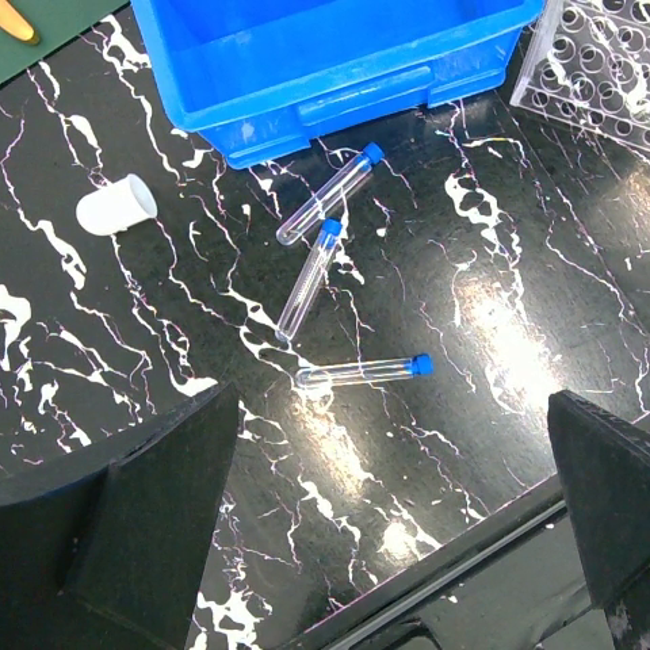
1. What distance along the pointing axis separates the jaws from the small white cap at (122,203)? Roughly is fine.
18 centimeters
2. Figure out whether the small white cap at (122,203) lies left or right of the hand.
Left
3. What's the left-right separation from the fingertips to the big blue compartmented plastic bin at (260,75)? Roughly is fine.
Left by 9 centimeters
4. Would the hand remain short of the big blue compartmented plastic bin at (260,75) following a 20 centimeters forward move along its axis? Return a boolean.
True
